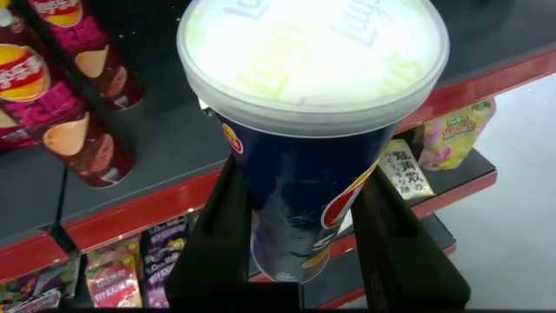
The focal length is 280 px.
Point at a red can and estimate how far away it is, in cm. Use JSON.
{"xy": [66, 16], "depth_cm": 33.6}
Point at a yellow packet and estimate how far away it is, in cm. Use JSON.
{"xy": [453, 131], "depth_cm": 70.4}
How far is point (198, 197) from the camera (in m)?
0.34
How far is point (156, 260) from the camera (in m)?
0.70
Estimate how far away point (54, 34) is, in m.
0.35
